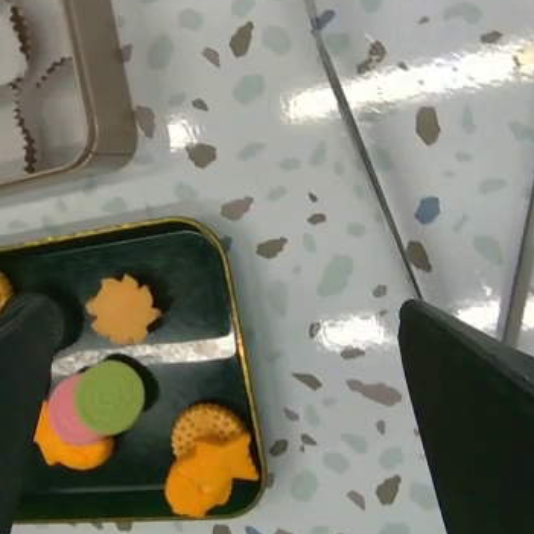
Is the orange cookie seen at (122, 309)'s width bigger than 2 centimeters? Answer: yep
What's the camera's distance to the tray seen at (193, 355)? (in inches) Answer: Somewhere near 14.5 inches.
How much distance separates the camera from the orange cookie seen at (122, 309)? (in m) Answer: I'd estimate 0.359 meters.
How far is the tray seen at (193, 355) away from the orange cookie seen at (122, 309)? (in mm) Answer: approx 52 millimeters
